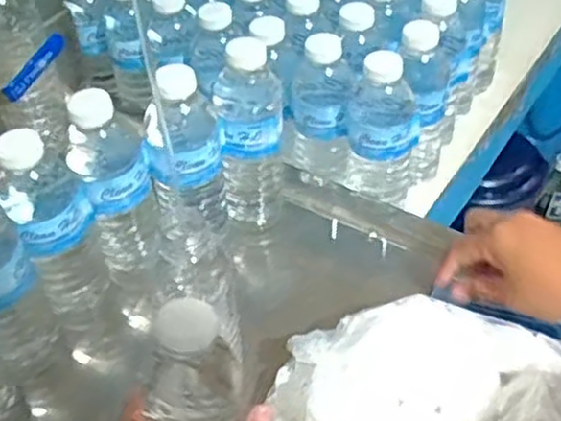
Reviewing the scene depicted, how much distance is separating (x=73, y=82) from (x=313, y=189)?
307 mm

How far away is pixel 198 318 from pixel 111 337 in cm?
26.8

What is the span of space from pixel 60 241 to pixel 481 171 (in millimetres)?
491

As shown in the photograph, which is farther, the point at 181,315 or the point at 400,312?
the point at 400,312

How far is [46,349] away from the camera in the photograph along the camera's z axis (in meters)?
0.58

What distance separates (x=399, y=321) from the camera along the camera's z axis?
0.52 m

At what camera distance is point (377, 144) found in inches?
25.02

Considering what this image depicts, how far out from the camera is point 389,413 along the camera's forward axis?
517 mm

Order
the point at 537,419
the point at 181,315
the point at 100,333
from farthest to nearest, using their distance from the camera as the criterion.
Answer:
1. the point at 100,333
2. the point at 537,419
3. the point at 181,315

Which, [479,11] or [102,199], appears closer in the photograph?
[102,199]

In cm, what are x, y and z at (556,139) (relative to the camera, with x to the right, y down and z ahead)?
(57.1, -14.7, 153.1)

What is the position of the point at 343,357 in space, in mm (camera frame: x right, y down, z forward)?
(43, 99, 500)

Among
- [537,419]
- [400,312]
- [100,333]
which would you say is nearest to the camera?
[537,419]

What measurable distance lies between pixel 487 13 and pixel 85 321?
1.605 feet

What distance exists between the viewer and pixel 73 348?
613mm

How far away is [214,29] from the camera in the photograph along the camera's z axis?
677mm

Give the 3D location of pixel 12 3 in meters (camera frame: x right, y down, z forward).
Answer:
(-0.232, -0.179, 0.630)

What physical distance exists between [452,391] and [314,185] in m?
0.25

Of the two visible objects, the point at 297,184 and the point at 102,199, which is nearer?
the point at 102,199

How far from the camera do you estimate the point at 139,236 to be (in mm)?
611

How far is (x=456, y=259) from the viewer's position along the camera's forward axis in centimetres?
56.5

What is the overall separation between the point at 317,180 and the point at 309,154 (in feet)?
0.09

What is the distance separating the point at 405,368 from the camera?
521 mm
